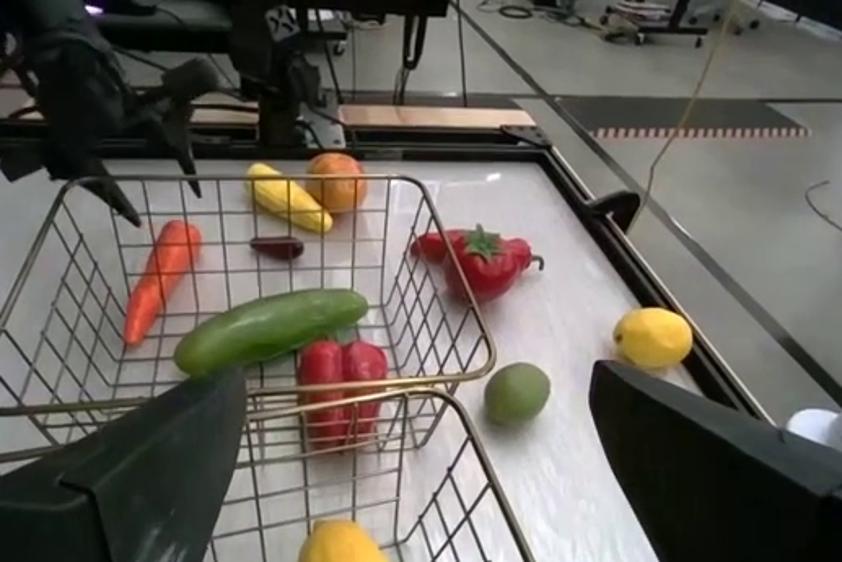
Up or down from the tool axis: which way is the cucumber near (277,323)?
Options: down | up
down
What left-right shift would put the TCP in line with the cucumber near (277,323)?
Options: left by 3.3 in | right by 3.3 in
left by 3.3 in
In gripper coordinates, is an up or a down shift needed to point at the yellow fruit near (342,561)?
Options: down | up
down
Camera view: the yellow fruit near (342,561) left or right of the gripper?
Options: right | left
left
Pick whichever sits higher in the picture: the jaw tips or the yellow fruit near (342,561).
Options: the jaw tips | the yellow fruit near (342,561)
the jaw tips
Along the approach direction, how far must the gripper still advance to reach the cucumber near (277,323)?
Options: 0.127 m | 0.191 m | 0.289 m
0.289 m
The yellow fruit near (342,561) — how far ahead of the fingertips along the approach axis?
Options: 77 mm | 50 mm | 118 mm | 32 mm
118 mm
